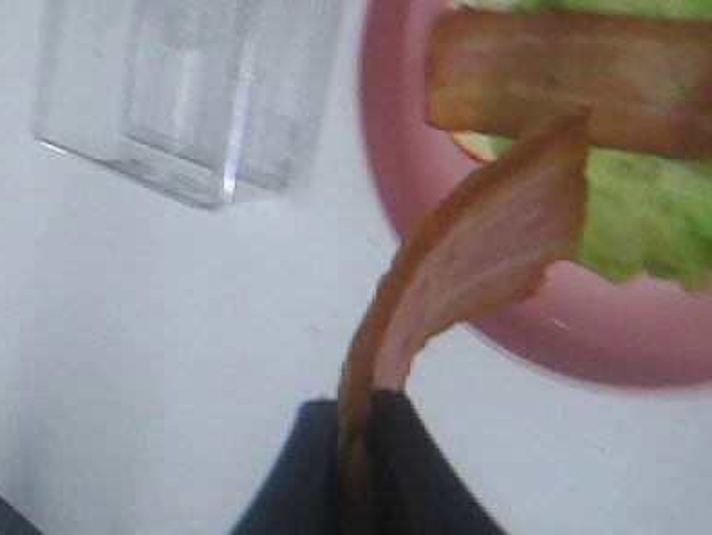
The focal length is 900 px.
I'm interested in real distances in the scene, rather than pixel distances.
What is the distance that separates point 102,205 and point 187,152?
7.8 centimetres

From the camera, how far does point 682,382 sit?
30.1cm

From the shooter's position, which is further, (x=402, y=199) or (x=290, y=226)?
(x=290, y=226)

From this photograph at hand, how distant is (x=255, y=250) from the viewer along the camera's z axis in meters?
0.44

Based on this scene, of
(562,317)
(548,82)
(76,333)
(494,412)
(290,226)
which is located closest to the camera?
(548,82)

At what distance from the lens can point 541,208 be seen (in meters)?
0.16

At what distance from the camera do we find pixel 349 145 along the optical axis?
400 millimetres

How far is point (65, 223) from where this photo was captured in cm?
52.7

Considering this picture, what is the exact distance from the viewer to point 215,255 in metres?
0.46

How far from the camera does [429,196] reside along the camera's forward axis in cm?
36.5

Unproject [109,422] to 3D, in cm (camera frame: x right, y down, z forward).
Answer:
(-14.1, 8.8, 51.9)

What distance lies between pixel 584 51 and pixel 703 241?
0.07 meters

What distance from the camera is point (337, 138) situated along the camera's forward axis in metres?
0.40

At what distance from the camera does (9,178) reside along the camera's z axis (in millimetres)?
555

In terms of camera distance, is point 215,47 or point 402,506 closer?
point 402,506

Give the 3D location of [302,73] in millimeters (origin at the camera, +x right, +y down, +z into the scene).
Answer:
(-24, -89, 411)

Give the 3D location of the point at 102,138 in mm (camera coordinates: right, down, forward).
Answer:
(-140, -71, 493)

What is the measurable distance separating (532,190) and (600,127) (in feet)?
0.51

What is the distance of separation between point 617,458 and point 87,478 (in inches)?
12.76

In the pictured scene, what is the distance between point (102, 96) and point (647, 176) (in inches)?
12.12

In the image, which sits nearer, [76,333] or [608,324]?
[608,324]

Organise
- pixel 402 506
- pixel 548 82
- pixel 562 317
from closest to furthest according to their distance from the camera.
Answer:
pixel 402 506 → pixel 548 82 → pixel 562 317

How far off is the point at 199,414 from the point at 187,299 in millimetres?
60
